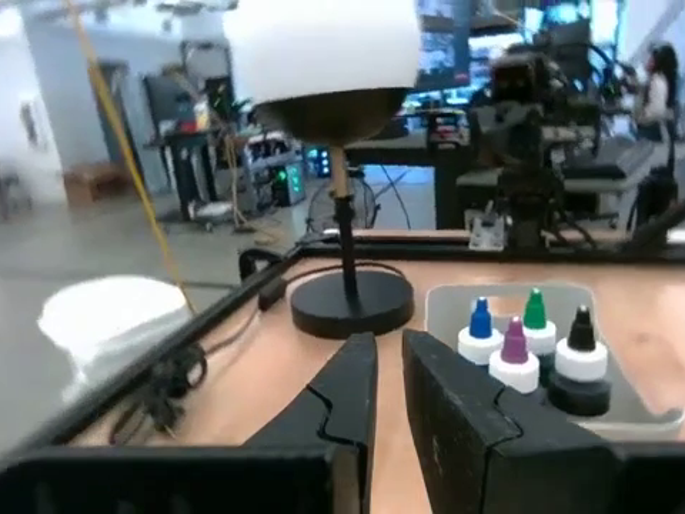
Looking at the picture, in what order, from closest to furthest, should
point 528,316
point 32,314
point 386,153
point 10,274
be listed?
point 528,316 < point 386,153 < point 32,314 < point 10,274

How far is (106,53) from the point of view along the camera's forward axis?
4.509 meters

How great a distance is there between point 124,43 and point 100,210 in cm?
180.7

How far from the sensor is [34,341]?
2.318 meters

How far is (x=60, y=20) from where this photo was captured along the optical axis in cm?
472.6

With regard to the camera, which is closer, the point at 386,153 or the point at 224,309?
the point at 224,309

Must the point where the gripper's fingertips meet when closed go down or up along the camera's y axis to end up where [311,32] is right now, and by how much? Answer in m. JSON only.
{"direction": "up", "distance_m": 0.223}

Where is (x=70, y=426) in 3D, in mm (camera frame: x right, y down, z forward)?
(-224, 139, 375)

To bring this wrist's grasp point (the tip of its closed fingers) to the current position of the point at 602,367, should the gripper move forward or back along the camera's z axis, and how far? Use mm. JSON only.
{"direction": "forward", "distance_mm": 156}

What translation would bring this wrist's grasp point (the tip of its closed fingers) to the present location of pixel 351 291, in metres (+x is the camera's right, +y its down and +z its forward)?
(0.001, 0.023, 0.455)

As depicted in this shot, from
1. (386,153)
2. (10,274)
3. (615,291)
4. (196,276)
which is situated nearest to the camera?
(615,291)

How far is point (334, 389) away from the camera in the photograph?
73 mm

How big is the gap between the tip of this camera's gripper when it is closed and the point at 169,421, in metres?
0.328

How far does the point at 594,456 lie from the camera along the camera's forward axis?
3.8 cm

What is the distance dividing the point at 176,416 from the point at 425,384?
1.166ft

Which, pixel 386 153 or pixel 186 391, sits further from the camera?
pixel 386 153

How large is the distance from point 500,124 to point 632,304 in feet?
0.884

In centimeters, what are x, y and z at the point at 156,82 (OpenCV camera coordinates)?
(-162.6, -152.5, 402.0)

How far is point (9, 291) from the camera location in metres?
3.037

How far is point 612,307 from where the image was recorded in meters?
0.532

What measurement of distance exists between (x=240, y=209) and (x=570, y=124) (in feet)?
12.879

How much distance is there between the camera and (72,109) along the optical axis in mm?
4940

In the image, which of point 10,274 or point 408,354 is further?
point 10,274

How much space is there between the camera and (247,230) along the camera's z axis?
13.084 feet

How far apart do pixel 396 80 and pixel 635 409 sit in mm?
339

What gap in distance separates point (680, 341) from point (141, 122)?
5.128 metres

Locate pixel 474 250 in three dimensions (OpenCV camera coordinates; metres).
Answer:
(0.202, -0.010, 0.709)
